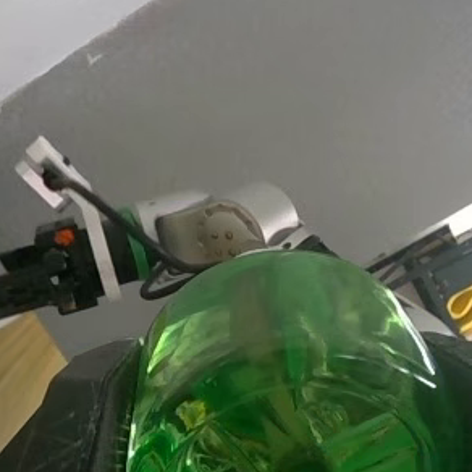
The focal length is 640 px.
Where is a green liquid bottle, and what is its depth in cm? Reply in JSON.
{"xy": [296, 440], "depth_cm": 8.0}
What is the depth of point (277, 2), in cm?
71.3
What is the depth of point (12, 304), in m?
0.416
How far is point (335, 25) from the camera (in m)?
0.722
